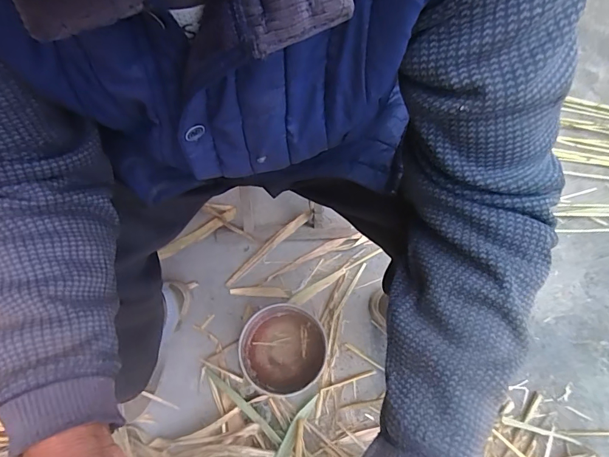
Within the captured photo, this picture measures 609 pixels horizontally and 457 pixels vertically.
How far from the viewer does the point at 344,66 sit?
23.5 centimetres

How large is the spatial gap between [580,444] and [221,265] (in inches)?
29.90

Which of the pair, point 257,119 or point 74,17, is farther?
point 257,119

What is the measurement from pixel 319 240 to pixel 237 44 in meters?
0.710

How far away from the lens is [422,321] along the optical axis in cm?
29.7

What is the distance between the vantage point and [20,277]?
0.939ft

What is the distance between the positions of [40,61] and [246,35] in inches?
5.35

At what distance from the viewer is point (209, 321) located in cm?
82.0

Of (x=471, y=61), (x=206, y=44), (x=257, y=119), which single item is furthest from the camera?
(x=257, y=119)

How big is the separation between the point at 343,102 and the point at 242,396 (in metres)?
0.658

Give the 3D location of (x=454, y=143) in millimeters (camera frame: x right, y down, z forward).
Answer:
(100, -56, 265)

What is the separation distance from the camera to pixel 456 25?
21.6 centimetres

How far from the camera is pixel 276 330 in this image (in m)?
0.792

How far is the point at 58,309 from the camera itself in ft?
0.925

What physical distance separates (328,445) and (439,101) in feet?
2.187

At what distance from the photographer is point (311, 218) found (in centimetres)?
88.0

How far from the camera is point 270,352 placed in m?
0.779

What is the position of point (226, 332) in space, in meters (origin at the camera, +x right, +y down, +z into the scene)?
(-0.160, 0.213, 0.812)

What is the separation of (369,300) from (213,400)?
36.6 cm

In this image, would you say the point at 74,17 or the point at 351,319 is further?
the point at 351,319

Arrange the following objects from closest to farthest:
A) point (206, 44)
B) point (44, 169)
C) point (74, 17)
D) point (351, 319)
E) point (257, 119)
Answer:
point (74, 17) → point (206, 44) → point (257, 119) → point (44, 169) → point (351, 319)

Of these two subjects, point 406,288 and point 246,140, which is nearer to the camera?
point 246,140

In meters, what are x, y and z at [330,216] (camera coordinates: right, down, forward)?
(0.057, -0.028, 0.878)
